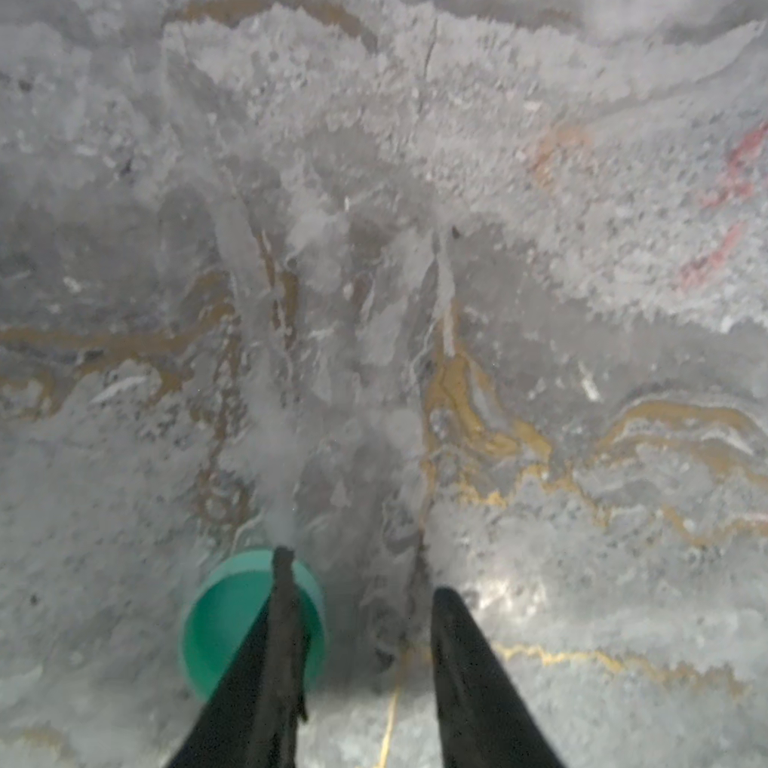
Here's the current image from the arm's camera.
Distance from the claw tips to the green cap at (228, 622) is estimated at 2.6 cm.
